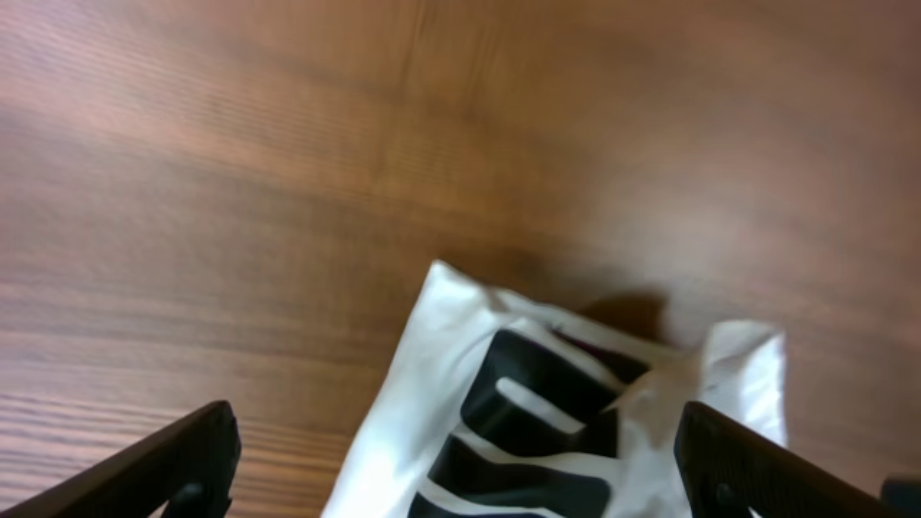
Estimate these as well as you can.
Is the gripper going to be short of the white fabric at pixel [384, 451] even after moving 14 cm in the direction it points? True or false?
false
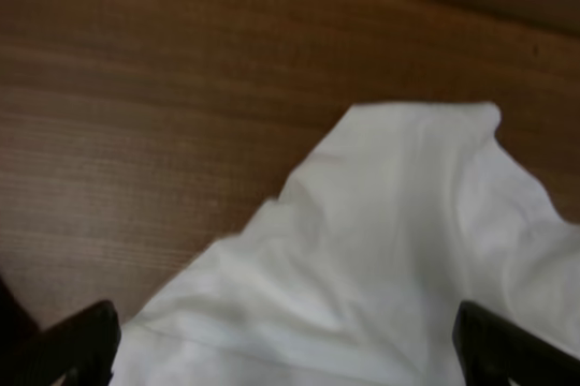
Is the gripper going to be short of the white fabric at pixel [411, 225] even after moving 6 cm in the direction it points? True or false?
true
